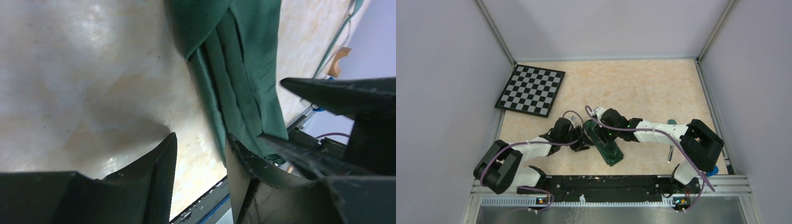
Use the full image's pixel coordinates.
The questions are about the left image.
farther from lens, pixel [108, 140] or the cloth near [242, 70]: The cloth near [242, 70]
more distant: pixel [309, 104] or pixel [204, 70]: Pixel [309, 104]
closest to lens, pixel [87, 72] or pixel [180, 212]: Pixel [87, 72]
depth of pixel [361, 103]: 14.0 centimeters
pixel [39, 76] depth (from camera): 7.4 centimeters
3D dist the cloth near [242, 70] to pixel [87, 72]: 10.7 centimeters
